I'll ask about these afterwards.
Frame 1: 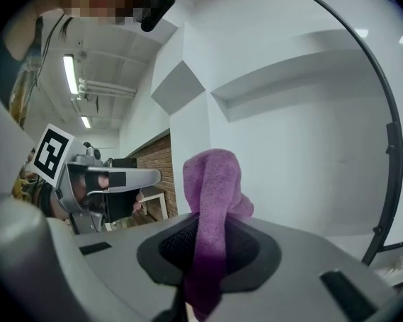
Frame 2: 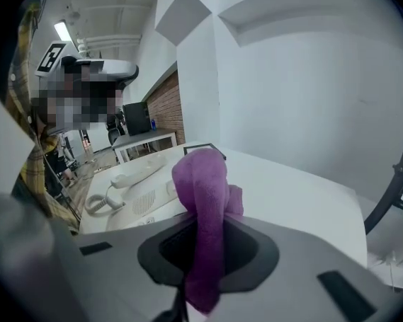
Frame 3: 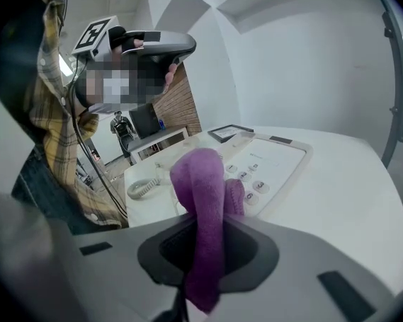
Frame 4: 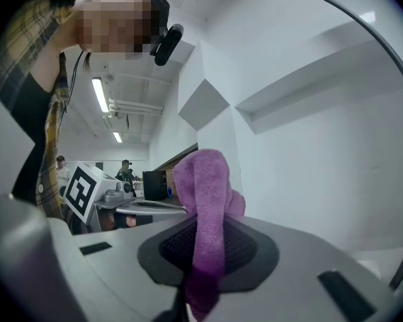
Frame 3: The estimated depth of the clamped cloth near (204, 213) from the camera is 8.6 cm.
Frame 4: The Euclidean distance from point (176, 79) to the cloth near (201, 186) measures 230.4 cm.
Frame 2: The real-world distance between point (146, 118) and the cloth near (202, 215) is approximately 191.4 cm.
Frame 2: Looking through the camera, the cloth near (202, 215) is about 8.8 cm away.
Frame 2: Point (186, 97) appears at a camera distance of 66.7 cm.
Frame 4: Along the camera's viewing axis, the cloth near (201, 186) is 9.6 cm out.
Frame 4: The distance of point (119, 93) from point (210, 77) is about 278.3 cm.
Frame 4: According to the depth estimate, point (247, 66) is 46.0 cm from the camera.
